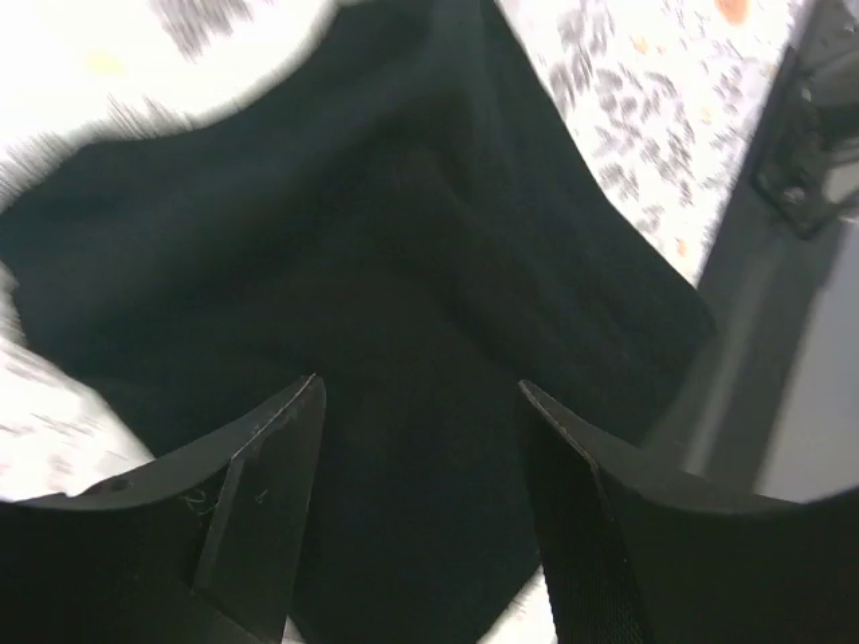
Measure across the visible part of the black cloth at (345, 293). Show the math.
True size: about 23.1 cm
Edges: (225, 121), (536, 567)
Size in pixels = sqrt((536 - 225)^2 + (567 - 121)^2) = 544 px
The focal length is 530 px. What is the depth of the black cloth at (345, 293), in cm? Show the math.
Depth = focal length * true size / size in pixels = 530 * 23.1 / 544 = 22.5 cm
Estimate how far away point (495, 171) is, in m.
0.240
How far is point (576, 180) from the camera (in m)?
0.264
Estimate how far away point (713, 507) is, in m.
0.061
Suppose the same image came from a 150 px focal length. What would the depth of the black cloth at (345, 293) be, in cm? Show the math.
Depth = focal length * true size / size in pixels = 150 * 23.1 / 544 = 6.4 cm
